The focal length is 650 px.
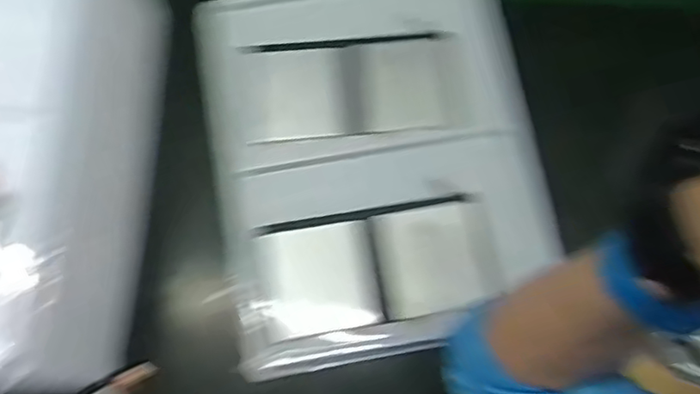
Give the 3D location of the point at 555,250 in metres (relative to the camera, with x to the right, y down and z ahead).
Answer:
(0.158, 0.041, 0.497)

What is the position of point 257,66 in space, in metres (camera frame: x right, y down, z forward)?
(-0.080, -0.113, 0.562)

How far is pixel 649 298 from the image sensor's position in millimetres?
289

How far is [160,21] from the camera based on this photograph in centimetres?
52.0

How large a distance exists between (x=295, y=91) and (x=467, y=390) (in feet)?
0.937

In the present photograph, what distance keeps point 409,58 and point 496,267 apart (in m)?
0.191

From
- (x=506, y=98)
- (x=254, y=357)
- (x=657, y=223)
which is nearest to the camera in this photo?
(x=657, y=223)

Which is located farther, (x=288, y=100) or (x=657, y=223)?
(x=288, y=100)

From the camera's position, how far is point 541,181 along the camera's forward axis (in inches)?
20.49

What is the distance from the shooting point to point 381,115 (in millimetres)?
552

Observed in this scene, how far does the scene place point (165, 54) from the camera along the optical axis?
0.538 metres

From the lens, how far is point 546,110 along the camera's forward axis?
59.0cm

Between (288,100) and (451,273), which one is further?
(288,100)

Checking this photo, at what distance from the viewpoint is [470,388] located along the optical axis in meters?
0.410

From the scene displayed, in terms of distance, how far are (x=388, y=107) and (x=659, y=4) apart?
218mm

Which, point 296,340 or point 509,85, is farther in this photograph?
point 509,85

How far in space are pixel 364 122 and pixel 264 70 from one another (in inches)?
3.88

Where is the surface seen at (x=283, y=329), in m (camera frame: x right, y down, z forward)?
(-0.051, 0.101, 0.493)

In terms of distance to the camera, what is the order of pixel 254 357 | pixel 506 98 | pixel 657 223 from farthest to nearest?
pixel 506 98, pixel 254 357, pixel 657 223

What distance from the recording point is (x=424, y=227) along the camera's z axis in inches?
20.32

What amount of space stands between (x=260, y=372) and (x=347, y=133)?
20.7 centimetres

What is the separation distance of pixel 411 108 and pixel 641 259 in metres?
0.298

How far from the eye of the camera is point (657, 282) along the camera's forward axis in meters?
0.282
